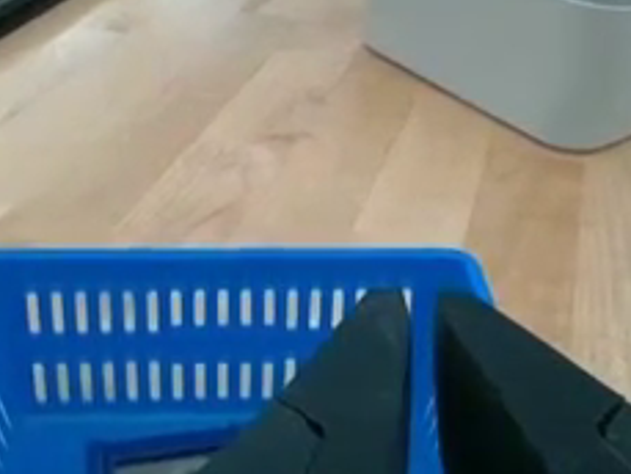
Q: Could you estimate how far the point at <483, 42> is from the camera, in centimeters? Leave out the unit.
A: 46.4
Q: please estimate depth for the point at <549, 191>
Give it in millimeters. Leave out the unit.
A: 427
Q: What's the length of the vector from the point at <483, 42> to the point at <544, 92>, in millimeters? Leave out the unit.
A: 45
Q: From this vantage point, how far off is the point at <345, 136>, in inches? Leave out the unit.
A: 18.2
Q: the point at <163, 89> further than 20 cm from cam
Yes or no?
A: Yes
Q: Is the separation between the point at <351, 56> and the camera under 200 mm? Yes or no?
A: No
